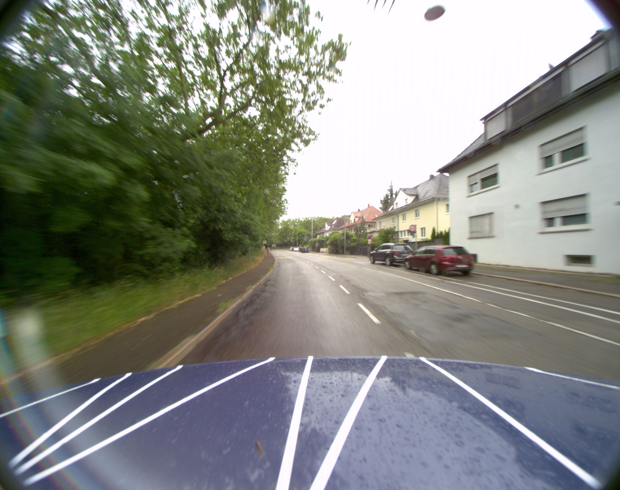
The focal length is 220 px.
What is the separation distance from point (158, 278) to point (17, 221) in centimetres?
358

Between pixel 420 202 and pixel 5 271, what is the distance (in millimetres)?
34448

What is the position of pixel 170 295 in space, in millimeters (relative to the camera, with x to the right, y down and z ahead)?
(-3596, 1225, 5566)

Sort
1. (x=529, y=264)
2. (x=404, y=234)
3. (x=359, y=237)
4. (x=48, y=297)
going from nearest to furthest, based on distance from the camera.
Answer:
1. (x=48, y=297)
2. (x=529, y=264)
3. (x=404, y=234)
4. (x=359, y=237)

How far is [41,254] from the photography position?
5271 mm

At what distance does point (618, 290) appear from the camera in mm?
6546

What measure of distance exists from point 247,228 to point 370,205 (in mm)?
51934

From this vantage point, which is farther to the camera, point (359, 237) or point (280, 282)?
point (359, 237)

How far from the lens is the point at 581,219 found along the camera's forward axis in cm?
962

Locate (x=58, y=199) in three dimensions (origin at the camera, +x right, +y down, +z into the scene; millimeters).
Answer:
(-4661, -885, 4016)

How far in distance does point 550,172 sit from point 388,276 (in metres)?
9.17

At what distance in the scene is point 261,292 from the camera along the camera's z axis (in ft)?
27.2

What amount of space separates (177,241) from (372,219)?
50.1 m

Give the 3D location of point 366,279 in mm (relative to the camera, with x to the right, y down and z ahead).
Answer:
(2621, 1531, 10348)

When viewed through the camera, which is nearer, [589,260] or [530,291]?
[530,291]

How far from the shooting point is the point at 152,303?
17.1 ft

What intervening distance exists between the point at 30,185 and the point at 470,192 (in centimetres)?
2003

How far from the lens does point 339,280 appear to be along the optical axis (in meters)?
10.5

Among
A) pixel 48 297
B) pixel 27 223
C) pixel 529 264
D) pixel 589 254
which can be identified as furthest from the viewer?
pixel 529 264

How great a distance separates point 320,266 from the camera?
1706cm

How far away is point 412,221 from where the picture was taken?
3335 centimetres

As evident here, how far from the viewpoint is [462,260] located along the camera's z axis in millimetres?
9904

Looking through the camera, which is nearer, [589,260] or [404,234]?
[589,260]
